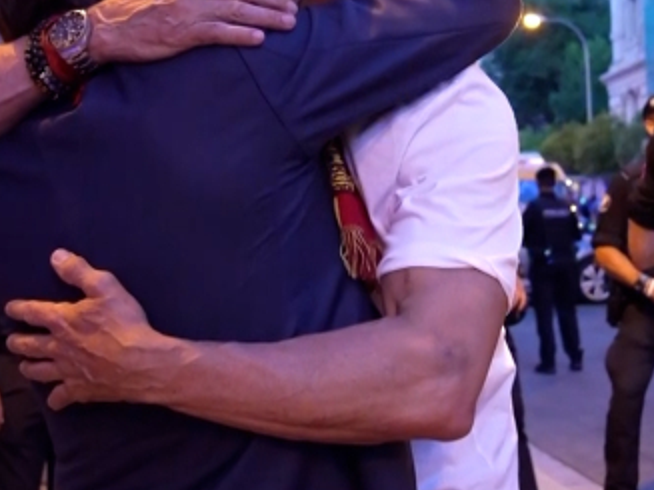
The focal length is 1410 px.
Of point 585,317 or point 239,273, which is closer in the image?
point 239,273

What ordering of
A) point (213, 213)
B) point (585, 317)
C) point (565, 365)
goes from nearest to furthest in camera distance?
point (213, 213)
point (565, 365)
point (585, 317)

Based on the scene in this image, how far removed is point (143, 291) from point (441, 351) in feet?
1.12

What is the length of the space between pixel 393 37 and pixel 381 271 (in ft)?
0.90

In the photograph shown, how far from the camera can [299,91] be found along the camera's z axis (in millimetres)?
1575

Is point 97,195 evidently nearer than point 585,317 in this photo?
Yes

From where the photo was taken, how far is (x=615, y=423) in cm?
673

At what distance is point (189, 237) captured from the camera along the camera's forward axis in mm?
1568

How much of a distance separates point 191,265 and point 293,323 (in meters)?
0.13

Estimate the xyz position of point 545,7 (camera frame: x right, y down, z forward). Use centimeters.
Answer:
(1107, -1208, 7080)

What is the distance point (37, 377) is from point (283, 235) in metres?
0.33

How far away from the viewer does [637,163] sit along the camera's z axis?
8.03 meters

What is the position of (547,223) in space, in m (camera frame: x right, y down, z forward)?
(2.28, -0.23, 14.54)

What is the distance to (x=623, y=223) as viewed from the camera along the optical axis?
7.50m

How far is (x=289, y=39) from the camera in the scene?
1594mm

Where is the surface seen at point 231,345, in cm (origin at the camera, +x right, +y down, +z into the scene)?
(-10, 11, 155)

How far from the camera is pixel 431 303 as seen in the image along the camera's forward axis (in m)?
1.61

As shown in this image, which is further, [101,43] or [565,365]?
[565,365]

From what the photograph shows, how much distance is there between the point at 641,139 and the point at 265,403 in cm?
4893

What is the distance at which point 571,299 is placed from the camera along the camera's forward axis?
14424 mm

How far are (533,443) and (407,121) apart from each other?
844 centimetres

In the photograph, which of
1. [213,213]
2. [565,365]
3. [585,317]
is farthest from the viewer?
[585,317]

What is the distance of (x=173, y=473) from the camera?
160 cm
